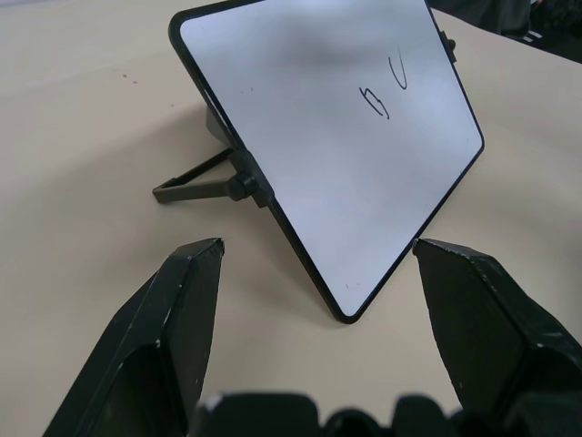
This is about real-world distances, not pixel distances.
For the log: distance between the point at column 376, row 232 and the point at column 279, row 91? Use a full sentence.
The estimated distance from the point at column 279, row 91 to the point at column 376, row 232 is 11 cm.

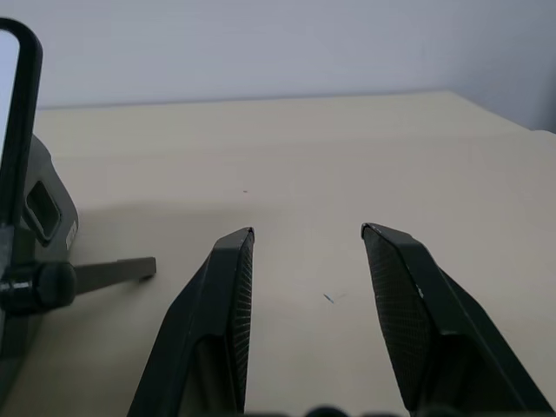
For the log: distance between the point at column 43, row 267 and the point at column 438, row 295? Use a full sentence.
The estimated distance from the point at column 438, row 295 to the point at column 43, row 267 is 10 cm.

